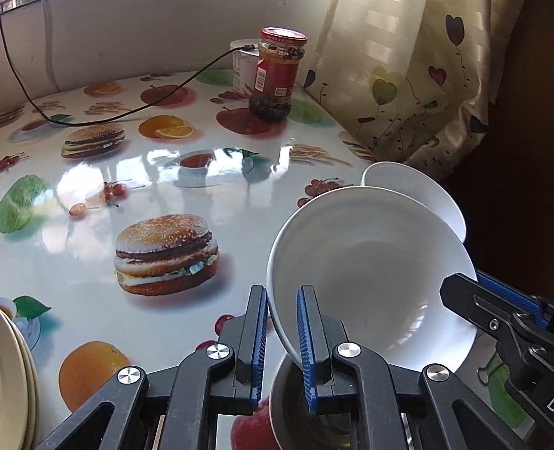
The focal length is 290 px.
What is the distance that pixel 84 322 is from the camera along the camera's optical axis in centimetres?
18.2

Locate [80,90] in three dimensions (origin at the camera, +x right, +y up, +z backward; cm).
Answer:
(-37.2, 25.2, -40.9)

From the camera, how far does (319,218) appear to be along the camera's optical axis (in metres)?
0.147

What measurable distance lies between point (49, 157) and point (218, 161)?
0.235 meters

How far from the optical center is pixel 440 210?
26.0 cm

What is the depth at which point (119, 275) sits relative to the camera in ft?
0.707

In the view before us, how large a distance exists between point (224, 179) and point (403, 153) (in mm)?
403

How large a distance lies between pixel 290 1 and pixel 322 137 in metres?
0.344

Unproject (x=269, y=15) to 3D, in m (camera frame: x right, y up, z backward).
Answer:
(-0.016, 0.430, -0.483)

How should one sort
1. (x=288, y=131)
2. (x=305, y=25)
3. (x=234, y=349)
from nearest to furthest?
1. (x=234, y=349)
2. (x=288, y=131)
3. (x=305, y=25)

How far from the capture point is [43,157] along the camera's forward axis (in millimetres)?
283

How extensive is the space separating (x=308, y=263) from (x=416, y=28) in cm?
49.1

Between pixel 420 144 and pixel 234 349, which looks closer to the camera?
pixel 234 349

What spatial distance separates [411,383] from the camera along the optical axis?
6.7 cm

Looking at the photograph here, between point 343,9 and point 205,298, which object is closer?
point 205,298

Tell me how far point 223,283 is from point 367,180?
0.501 feet

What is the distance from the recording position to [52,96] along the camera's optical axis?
386 millimetres

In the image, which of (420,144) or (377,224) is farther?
(420,144)

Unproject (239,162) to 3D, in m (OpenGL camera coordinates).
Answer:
(-0.044, 0.075, -0.338)

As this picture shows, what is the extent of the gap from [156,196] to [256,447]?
0.245m

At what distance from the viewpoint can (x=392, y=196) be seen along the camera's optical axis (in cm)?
15.3

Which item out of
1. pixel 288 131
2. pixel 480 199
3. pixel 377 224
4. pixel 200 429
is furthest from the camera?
pixel 480 199

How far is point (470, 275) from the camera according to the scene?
0.426 feet
